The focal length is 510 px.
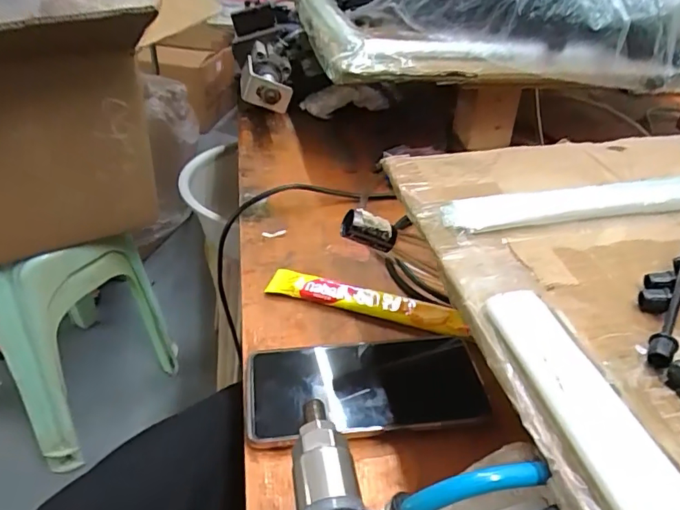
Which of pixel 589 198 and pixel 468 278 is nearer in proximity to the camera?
pixel 468 278

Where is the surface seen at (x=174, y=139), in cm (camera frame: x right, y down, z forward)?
(-50.2, -34.9, 156.3)

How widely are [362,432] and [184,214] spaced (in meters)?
1.420

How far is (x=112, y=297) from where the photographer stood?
1464mm

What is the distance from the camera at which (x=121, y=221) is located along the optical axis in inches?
36.84

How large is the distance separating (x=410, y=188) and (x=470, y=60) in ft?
0.988

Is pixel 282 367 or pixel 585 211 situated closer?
pixel 585 211

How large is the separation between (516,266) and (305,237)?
278mm

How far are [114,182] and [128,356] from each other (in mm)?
680

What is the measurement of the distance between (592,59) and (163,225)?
1259 millimetres

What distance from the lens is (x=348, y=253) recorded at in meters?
0.495

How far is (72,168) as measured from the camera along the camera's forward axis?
0.817 m

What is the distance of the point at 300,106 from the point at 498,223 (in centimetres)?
54.0

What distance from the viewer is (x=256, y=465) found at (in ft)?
1.033

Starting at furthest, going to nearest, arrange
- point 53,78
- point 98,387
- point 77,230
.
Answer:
point 98,387 → point 77,230 → point 53,78

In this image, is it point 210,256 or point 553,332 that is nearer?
point 553,332

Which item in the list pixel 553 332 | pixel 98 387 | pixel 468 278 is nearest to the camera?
pixel 553 332

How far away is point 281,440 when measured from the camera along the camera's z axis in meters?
0.320

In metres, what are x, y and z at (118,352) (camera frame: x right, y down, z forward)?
(-0.607, 0.267, 1.420)

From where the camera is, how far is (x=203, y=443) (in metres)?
0.429

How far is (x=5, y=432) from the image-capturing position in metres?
1.121

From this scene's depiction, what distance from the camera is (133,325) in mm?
1439

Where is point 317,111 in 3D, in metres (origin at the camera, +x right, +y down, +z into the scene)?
(-0.033, -0.214, 0.762)
